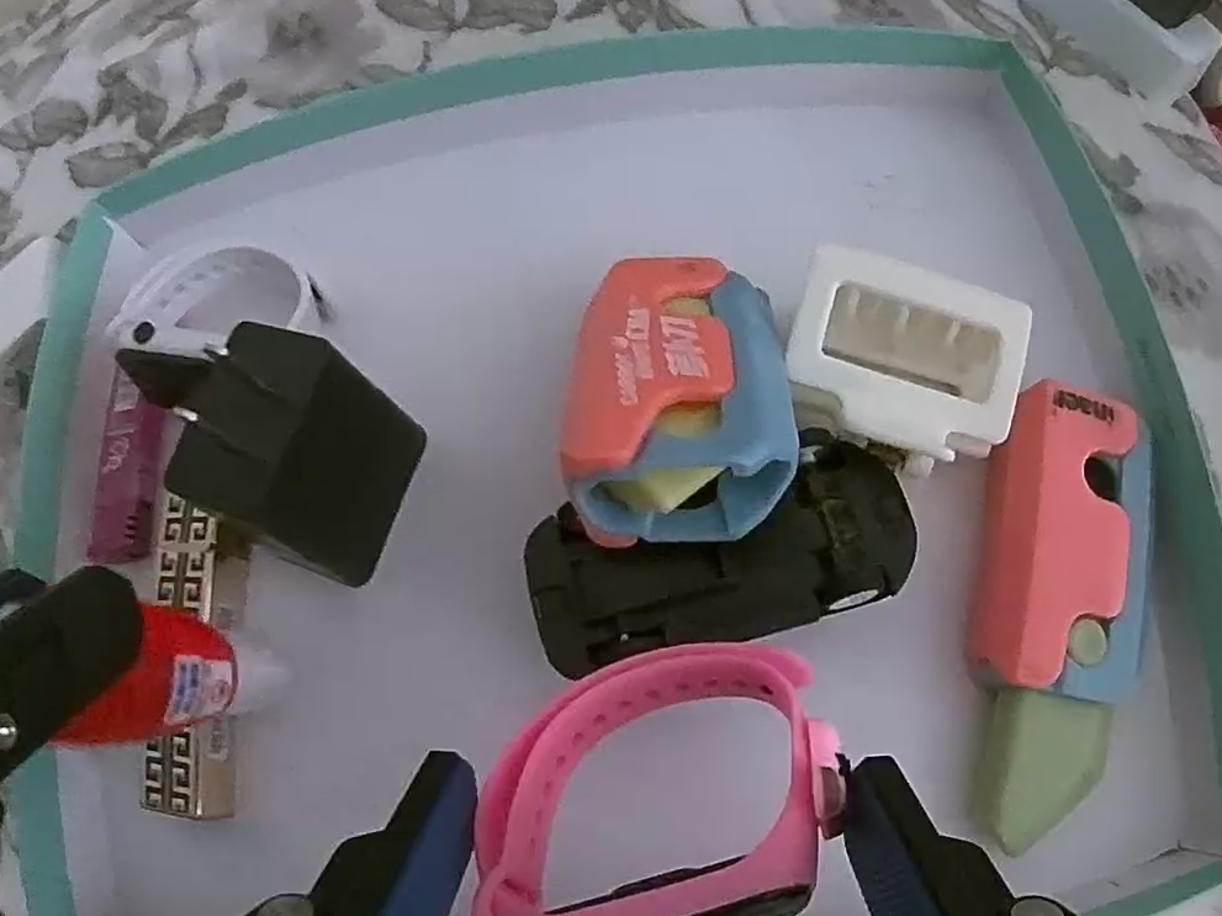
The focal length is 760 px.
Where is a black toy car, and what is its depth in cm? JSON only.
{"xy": [725, 561], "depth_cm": 14.2}
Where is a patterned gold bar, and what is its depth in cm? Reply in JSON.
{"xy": [192, 771], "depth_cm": 15.0}
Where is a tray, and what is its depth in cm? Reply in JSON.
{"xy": [1100, 233], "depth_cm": 16.2}
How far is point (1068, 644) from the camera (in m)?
0.143
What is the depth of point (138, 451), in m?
0.174
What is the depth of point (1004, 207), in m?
0.187
